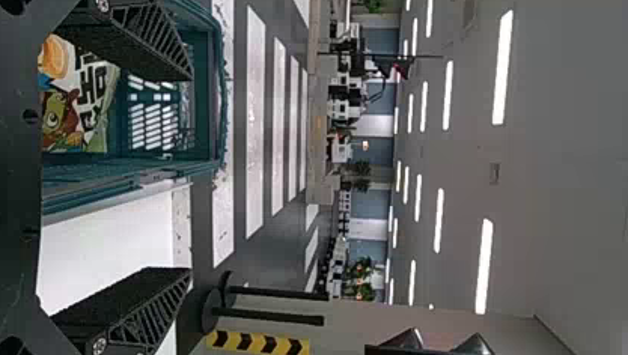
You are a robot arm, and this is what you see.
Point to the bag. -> [82, 109]
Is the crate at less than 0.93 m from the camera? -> yes
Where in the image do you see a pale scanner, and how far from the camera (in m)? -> This photo doesn't show any pale scanner.
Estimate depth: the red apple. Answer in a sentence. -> There isn't a red apple in this view.
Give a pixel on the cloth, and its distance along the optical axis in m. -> The camera can't see the cloth from here.
